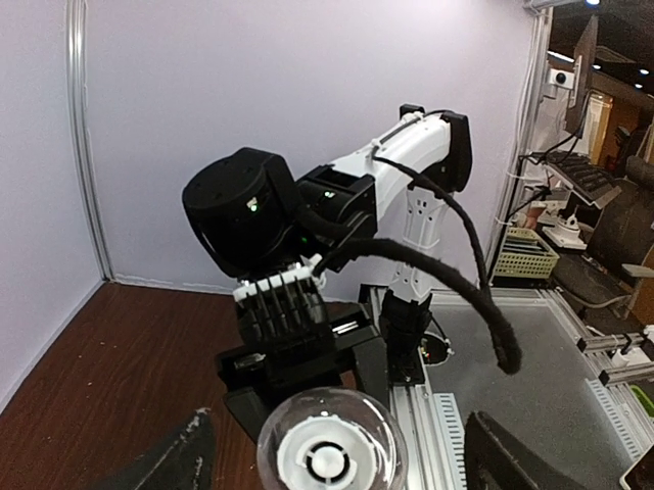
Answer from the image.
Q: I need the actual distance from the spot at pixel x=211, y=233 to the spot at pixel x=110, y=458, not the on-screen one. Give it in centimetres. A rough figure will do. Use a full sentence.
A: The estimated distance from the spot at pixel x=110, y=458 to the spot at pixel x=211, y=233 is 45 centimetres.
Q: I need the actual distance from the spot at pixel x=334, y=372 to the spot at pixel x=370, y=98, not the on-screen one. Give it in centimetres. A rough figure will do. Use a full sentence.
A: The estimated distance from the spot at pixel x=370, y=98 to the spot at pixel x=334, y=372 is 59 centimetres.
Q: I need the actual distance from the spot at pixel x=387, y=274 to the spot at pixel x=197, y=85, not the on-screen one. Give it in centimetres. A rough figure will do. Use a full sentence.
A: The estimated distance from the spot at pixel x=197, y=85 to the spot at pixel x=387, y=274 is 62 centimetres.
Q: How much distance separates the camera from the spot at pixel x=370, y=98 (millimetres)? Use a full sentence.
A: Seen from the camera, the spot at pixel x=370, y=98 lies at a depth of 636 millimetres.
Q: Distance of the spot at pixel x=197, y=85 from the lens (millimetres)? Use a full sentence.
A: From the viewpoint of this photo, the spot at pixel x=197, y=85 is 618 millimetres away.
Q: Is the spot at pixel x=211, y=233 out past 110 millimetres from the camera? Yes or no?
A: Yes
